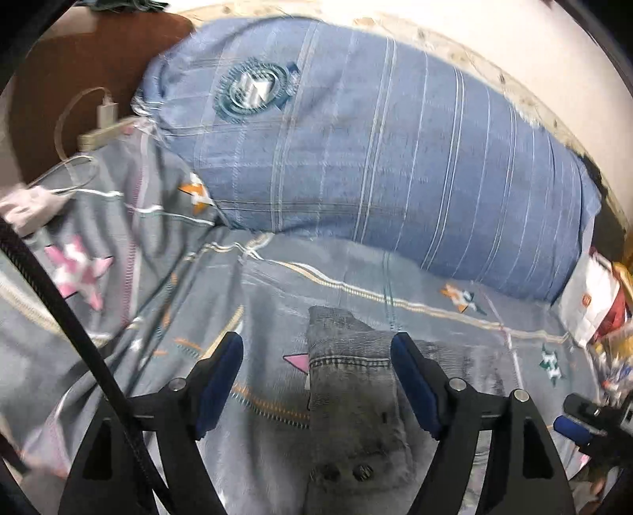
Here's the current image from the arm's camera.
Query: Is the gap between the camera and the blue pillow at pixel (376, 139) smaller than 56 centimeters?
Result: Yes
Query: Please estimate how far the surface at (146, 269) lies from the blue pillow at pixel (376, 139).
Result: roughly 0.430 meters
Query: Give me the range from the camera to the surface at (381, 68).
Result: Estimated at 0.321 meters.
